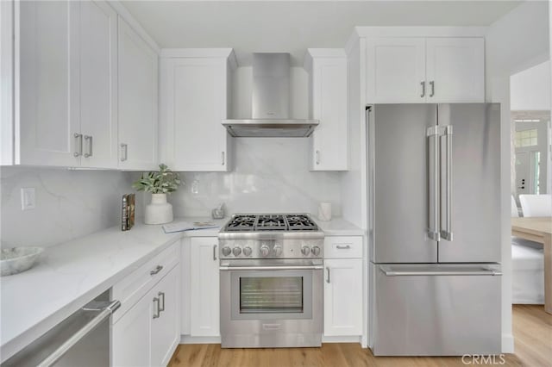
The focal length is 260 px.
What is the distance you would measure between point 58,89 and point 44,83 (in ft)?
0.23

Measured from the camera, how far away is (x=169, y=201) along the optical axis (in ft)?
8.85

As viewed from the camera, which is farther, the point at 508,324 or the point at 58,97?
the point at 508,324

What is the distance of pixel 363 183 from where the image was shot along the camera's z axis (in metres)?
2.02

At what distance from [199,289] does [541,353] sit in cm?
260

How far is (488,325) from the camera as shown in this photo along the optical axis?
1861 millimetres

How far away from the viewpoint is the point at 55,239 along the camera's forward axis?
1574 mm

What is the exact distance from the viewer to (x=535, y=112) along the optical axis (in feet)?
12.9

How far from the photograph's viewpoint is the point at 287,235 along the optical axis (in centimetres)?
194

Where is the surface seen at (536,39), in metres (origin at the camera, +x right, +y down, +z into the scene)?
(1.67, -0.93, 1.68)

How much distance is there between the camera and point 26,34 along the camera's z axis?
1.02 meters

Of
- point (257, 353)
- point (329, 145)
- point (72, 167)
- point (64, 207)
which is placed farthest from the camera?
point (329, 145)

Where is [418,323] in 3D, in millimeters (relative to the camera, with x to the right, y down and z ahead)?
(1015, 996, 1861)

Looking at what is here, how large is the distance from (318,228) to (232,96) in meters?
1.60

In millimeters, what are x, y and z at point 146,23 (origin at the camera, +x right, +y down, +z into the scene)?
(-968, -1193, 1952)

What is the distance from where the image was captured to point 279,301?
199 cm

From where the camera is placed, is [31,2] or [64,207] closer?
[31,2]

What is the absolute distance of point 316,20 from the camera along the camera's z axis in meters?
1.91

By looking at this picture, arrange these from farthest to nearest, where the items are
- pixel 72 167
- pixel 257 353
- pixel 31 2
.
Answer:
pixel 257 353 → pixel 72 167 → pixel 31 2

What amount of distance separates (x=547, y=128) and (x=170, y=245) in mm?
5386

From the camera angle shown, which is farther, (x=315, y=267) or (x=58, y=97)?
(x=315, y=267)

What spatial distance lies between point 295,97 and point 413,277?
6.32ft

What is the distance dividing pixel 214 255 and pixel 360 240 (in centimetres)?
113
